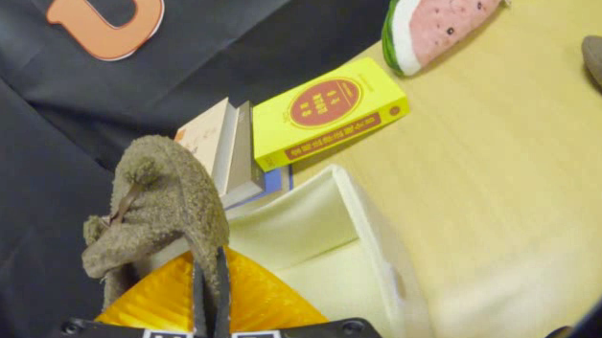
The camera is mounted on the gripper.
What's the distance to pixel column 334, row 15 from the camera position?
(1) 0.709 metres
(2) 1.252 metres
1

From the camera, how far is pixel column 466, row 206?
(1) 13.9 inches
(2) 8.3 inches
1

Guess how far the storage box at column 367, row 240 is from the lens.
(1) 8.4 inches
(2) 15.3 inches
1

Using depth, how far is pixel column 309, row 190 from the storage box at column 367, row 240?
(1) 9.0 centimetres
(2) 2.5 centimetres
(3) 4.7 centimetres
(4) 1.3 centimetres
1

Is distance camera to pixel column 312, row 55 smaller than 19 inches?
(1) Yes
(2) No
2

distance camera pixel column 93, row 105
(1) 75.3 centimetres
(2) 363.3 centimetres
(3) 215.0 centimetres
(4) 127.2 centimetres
1

